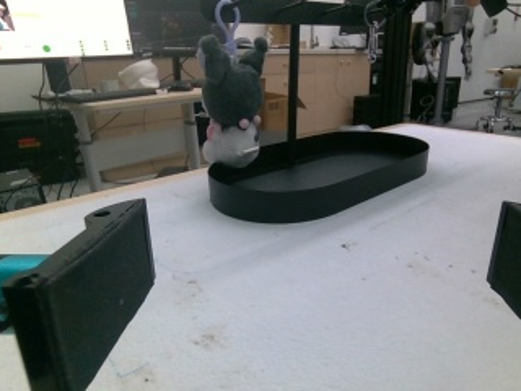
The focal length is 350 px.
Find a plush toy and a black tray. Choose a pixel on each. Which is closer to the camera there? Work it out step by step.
Plush toy: at (233, 93), depth ≈ 33.5 cm
Black tray: at (311, 175), depth ≈ 43.2 cm
Comparison: 33.5 < 43.2
Answer: plush toy
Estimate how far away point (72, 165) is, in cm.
244.2
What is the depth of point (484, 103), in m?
4.633
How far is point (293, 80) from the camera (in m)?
0.423
